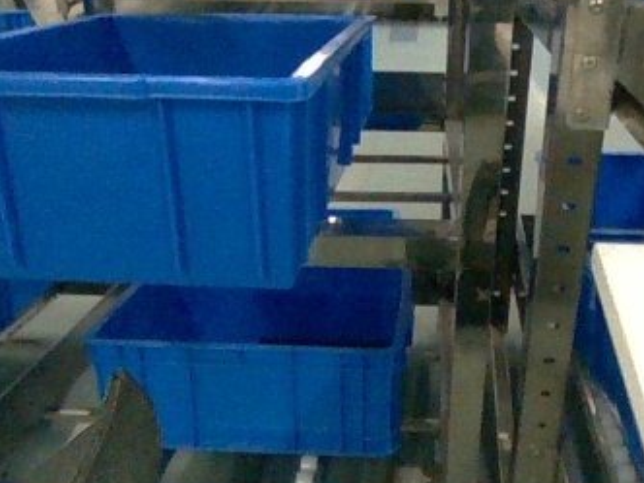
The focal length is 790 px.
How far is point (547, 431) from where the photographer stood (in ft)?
3.050

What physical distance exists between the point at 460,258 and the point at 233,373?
41.4 centimetres

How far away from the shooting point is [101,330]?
112.6cm

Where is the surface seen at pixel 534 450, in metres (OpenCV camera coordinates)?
(0.264, 0.261, 0.947)

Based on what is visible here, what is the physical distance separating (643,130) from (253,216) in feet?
1.097

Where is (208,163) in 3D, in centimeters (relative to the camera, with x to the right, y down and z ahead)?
(-8.5, -6.0, 61.4)

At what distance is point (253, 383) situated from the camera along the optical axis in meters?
1.066

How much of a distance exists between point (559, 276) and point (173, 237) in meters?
0.411

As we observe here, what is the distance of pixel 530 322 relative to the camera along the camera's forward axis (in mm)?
853

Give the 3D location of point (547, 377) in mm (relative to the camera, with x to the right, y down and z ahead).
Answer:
(264, 159, 888)

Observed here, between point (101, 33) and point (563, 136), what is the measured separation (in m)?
0.606

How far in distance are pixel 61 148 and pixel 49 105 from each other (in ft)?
0.110

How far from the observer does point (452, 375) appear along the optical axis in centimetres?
86.1

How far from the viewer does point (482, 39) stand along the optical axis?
0.673 m

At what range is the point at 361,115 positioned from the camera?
1049 mm

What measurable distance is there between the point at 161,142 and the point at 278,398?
1.796ft

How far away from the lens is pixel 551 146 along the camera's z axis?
2.426ft

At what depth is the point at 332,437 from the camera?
1.085 m
